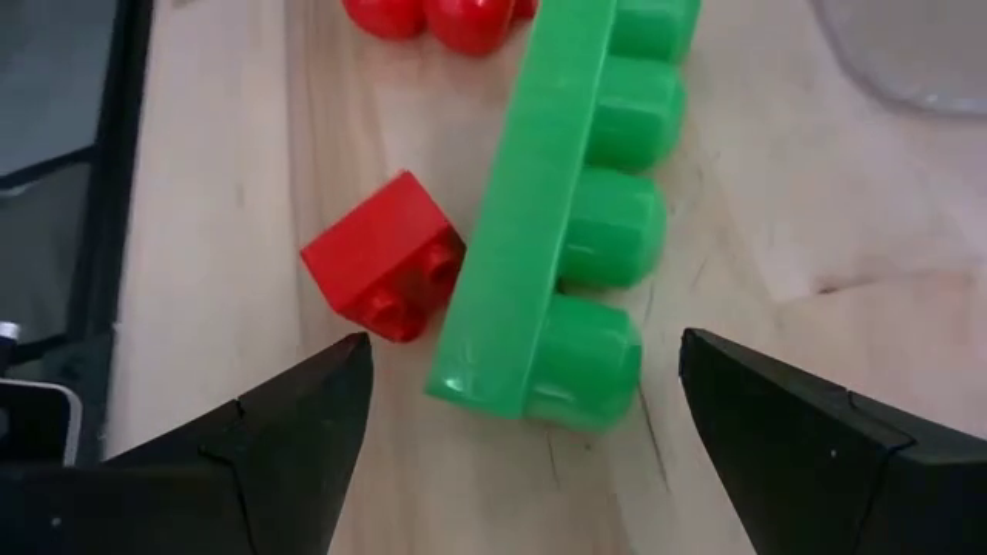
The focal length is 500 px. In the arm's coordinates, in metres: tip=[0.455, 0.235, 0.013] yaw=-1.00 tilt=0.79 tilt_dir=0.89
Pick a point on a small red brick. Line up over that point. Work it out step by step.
Small red brick: pixel (381, 255)
Going straight down, the gripper lands at: (539, 357)
Gap right in the image: about -0.031 m
Gap up in the image: about 0.021 m
Image right, in the arm's axes = (cos(yaw), sin(yaw)) = (cos(-1.00), sin(-1.00)) = (0.540, -0.841)
Image up, in the arm's axes = (-sin(yaw), cos(yaw)) = (0.841, 0.540)
Move = gap right * image right + gap up * image up = -0.031 * (0.540, -0.841) + 0.021 * (0.841, 0.540) = (0.001, 0.037) m
Goal = tip + move = (0.455, 0.235) + (0.001, 0.037) = (0.456, 0.272) m
Length of the move = sqrt(0.001^2 + 0.037^2) = 0.037 m
Already lined up (within 0.02 m)? 0.037 >= 0.02, so no
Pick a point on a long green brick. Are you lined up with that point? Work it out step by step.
Long green brick: pixel (563, 218)
Going straight down, the gripper lands at: (539, 357)
Gap right in the image: about 0.009 m
Gap up in the image: about 0.025 m
Image right, in the arm's axes = (cos(yaw), sin(yaw)) = (cos(-1.00), sin(-1.00)) = (0.540, -0.841)
Image up, in the arm's axes = (-sin(yaw), cos(yaw)) = (0.841, 0.540)
Move = gap right * image right + gap up * image up = 0.009 * (0.540, -0.841) + 0.025 * (0.841, 0.540) = (0.026, 0.006) m
Goal = tip + move = (0.455, 0.235) + (0.026, 0.006) = (0.481, 0.241) m
Length of the move = sqrt(0.026^2 + 0.006^2) = 0.027 m
Lined up (within 0.02 m)? 0.027 >= 0.02, so no
